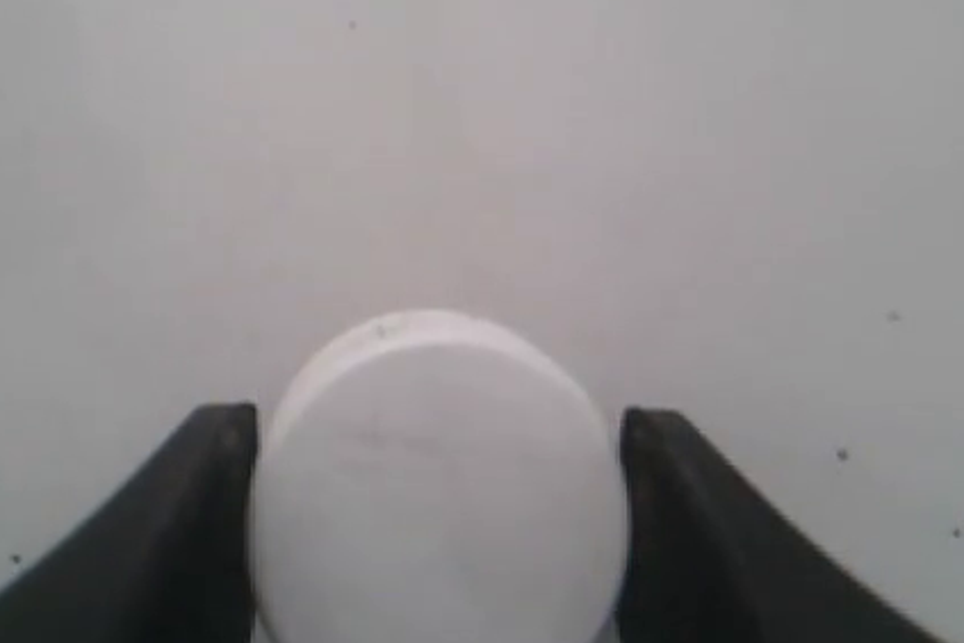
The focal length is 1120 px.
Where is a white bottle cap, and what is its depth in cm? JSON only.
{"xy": [438, 543], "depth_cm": 9.8}
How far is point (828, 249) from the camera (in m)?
0.134
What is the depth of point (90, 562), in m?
0.083
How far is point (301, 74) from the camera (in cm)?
14.5
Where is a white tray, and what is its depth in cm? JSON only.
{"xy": [443, 42], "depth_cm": 14.2}
